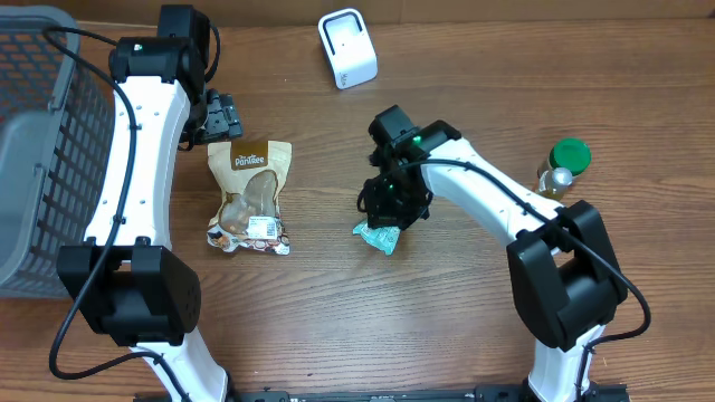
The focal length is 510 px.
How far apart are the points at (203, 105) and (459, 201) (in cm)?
33.3
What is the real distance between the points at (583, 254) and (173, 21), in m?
0.524
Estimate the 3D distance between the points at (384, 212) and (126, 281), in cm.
39.7
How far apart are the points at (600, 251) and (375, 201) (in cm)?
36.6
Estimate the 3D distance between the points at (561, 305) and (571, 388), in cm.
20.5
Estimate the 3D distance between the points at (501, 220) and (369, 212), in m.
0.292
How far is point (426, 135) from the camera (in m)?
0.641
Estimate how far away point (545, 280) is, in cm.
47.2
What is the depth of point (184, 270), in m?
0.492
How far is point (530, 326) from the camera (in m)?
0.536
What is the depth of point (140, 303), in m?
0.482
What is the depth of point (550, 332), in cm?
49.5
